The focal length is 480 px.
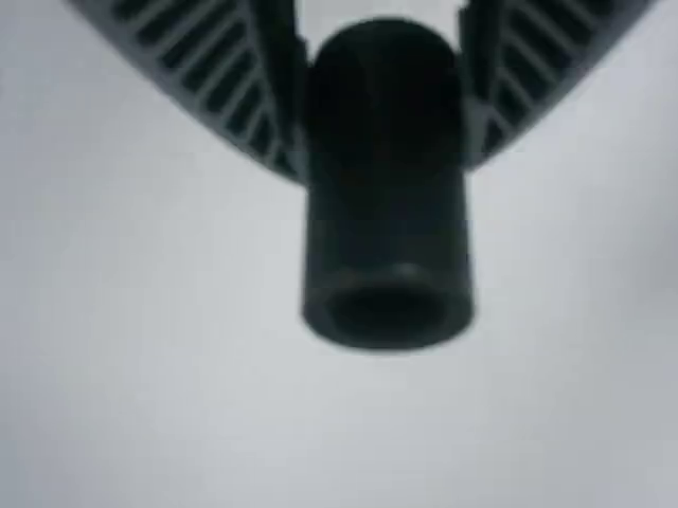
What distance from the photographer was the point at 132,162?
32.7 cm

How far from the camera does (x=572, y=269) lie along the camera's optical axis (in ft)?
0.94

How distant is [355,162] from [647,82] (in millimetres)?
273

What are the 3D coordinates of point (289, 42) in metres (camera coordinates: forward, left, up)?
(0.093, 0.008, 0.039)

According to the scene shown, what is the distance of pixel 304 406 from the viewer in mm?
309

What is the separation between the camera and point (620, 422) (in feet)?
0.92

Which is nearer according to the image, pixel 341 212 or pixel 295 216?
pixel 341 212

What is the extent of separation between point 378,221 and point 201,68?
39 mm

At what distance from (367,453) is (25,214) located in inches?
11.17

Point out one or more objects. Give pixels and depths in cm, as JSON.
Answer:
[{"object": "black cylindrical sleeve", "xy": [387, 243], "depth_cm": 8.3}]

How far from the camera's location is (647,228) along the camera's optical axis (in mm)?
281

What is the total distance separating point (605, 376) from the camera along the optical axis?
11.14 inches

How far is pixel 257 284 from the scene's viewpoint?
314 mm

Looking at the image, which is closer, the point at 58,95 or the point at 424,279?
the point at 424,279

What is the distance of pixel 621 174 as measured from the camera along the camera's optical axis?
28.3 cm

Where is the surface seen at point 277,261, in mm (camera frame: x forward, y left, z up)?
(312, 36, -10)

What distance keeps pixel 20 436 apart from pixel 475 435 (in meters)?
0.31
